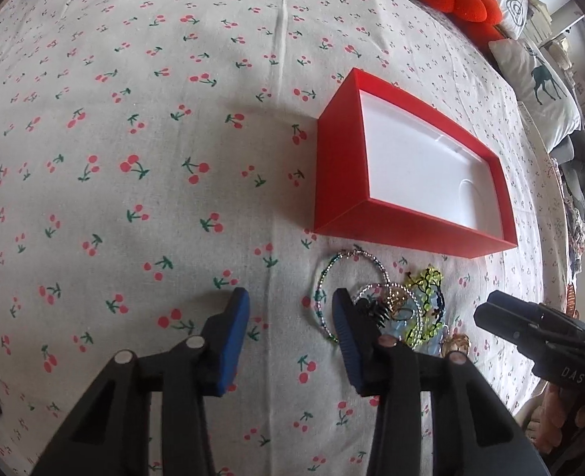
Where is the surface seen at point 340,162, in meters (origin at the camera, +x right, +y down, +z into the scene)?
(0.026, -0.041, 0.127)

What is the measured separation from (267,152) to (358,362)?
0.123 meters

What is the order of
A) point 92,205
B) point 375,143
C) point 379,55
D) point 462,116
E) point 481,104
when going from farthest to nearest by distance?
point 481,104 > point 462,116 > point 379,55 > point 375,143 > point 92,205

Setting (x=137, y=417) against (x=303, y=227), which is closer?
(x=137, y=417)

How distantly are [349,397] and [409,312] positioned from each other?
7.3 cm

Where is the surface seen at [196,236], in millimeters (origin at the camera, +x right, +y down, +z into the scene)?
(-48, -1, 118)

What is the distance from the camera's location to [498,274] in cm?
21.9

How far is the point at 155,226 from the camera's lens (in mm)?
111

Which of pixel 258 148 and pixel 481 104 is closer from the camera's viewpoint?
pixel 258 148

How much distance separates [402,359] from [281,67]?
0.200 m

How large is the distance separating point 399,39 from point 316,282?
1.103 ft

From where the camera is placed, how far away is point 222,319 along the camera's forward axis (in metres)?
0.091

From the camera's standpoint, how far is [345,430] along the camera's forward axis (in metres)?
0.124

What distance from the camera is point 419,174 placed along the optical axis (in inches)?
5.66

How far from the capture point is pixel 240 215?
12.9 cm

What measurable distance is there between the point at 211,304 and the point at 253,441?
0.085 metres

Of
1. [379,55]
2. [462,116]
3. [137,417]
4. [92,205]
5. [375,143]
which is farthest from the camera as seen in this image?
[462,116]

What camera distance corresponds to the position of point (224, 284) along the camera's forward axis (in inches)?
4.76

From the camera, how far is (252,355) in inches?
4.69

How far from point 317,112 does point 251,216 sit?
0.100 m

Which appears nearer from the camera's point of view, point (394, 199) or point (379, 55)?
point (394, 199)

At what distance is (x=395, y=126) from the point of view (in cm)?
14.5

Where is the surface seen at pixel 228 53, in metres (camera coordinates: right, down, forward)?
(-0.048, -0.139, 0.144)
